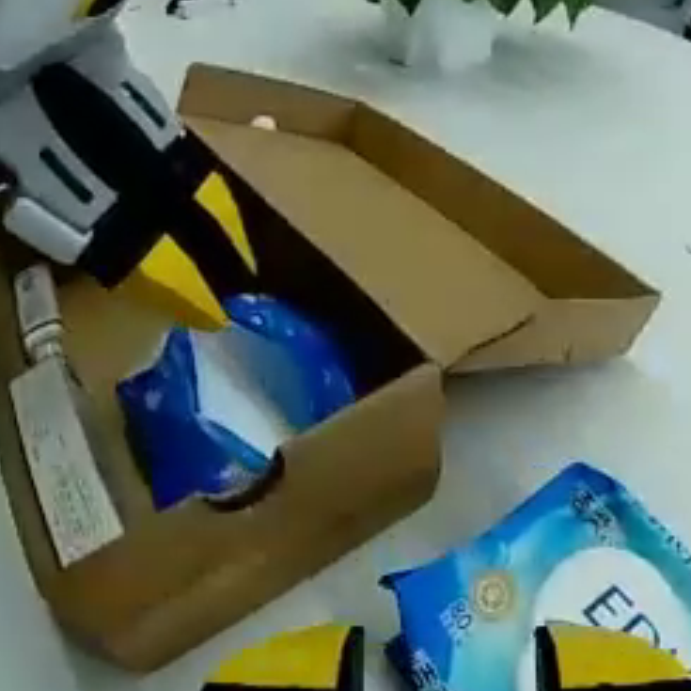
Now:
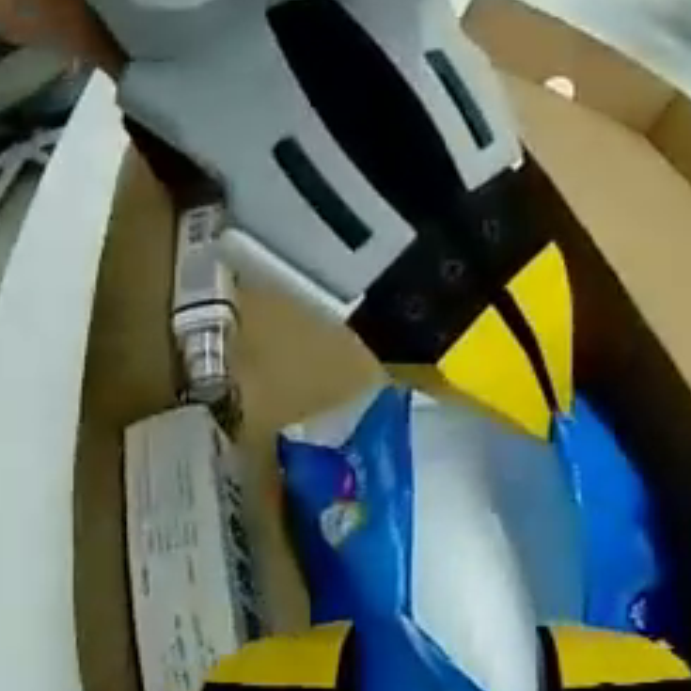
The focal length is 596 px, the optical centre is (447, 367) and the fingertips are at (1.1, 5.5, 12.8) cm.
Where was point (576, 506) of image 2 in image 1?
[296, 366]
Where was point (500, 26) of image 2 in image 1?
[209, 90]
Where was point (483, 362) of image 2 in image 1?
[168, 267]
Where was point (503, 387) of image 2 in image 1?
[186, 284]
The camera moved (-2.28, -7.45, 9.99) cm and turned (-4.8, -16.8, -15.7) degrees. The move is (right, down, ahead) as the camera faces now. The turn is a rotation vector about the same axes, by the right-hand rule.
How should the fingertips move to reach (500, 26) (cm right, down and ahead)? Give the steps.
Same point in image 1: (209, 90)
Lens distortion: too large to triangulate
Depth ≈ 26.2 cm
Right of the camera ≈ 2.6 cm
Down from the camera ≈ -17.1 cm
From the fingertips = (right, down, depth) - fingertips = (2.6, -17.1, 26.2) - (1.1, 5.5, 12.8) = (1.5, -22.6, 13.4) cm
Would the fingertips close on that exact spot? no
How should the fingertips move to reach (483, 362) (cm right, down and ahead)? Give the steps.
Same point in image 1: (168, 267)
Lens distortion: too large to triangulate
Depth ≈ 13.3 cm
Right of the camera = (x - centre x) * depth / focal length = (483 - 447) * 13.3 / 596 = 0.8 cm
Down from the camera = (y - centre y) * depth / focal length = (362 - 367) * 13.3 / 596 = -0.1 cm
From the fingertips = (right, down, depth) - fingertips = (0.8, -0.1, 13.3) - (1.1, 5.5, 12.8) = (-0.3, -5.6, 0.5) cm
Would the fingertips close on that exact spot? no
